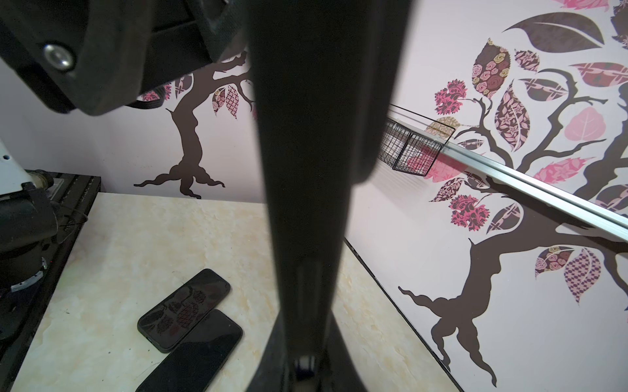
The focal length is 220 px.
pixel (401, 220) distance from viewpoint:
68.3 cm
pixel (180, 296) camera range:
40.7 cm
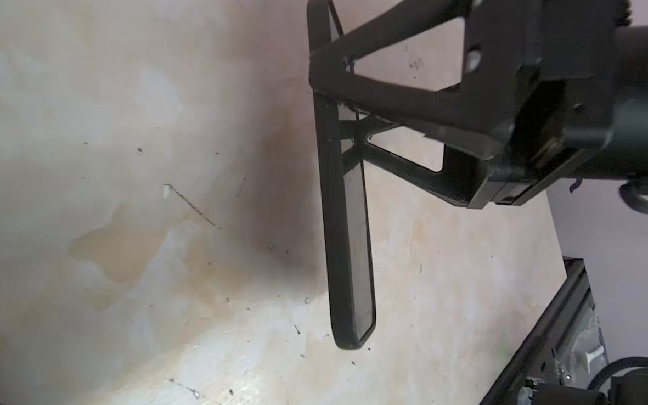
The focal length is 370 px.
pixel (85, 384) distance from viewpoint:
13.5 cm
pixel (337, 399) camera range:
22.3 cm
